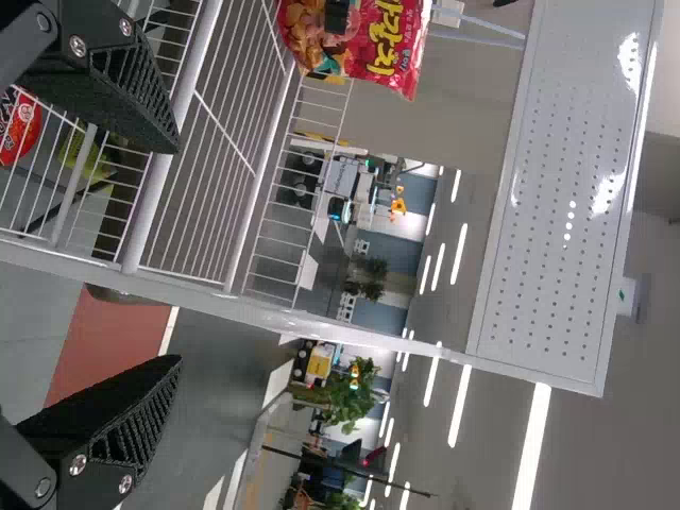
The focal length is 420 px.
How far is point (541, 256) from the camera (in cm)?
58.5
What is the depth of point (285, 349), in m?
6.790
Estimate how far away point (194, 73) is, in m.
0.371
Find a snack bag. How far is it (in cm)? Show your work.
Pixel: (378, 48)
Opposite edges: (291, 50), (422, 50)
Size in the image = 422 − 291 = 131 px
Actual size ≈ 18.8 cm
Distance = focal length × actual size / size in the image = 420 × 18.8 / 131 = 60.3 cm
